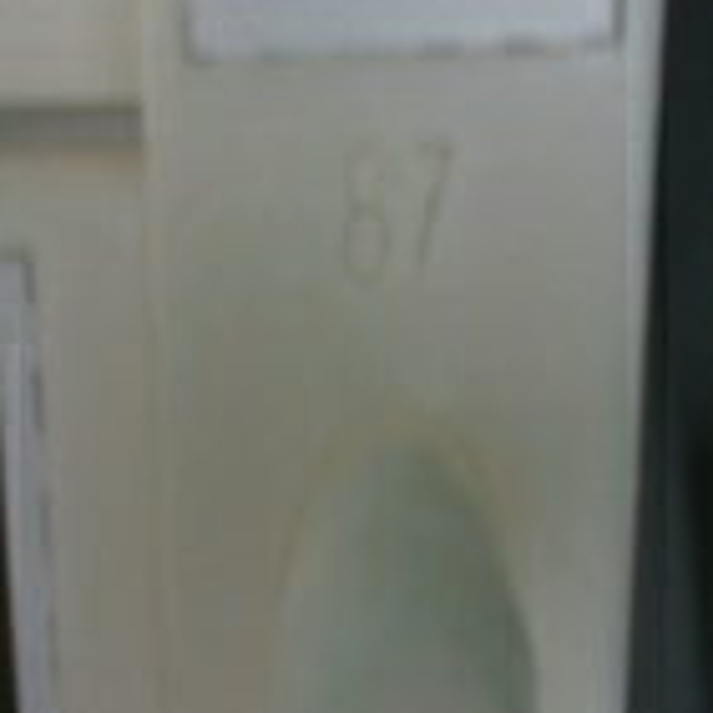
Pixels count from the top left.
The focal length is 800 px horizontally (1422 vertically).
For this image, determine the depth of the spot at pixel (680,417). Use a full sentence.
The camera's distance to the spot at pixel (680,417) comes out to 15.1 cm.
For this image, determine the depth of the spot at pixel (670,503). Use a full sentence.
The camera's distance to the spot at pixel (670,503) comes out to 15.3 cm.
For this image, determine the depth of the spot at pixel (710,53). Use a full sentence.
The camera's distance to the spot at pixel (710,53) comes out to 14.3 cm.
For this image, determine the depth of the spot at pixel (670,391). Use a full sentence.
The camera's distance to the spot at pixel (670,391) comes out to 15.1 cm.
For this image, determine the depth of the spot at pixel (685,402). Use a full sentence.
The camera's distance to the spot at pixel (685,402) comes out to 15.1 cm.
